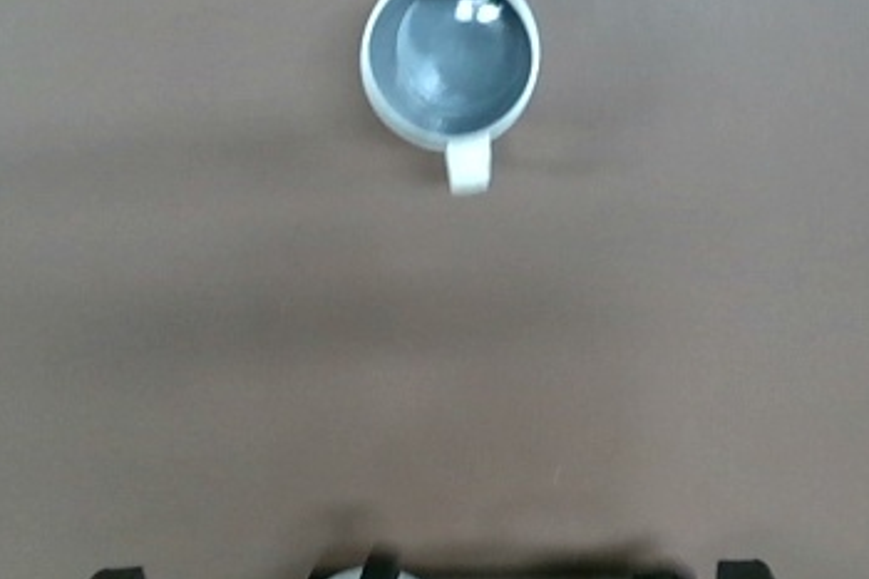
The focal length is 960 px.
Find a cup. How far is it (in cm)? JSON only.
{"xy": [450, 53], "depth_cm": 52.9}
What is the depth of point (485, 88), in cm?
53.1
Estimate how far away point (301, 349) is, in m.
0.580
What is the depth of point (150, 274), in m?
0.571
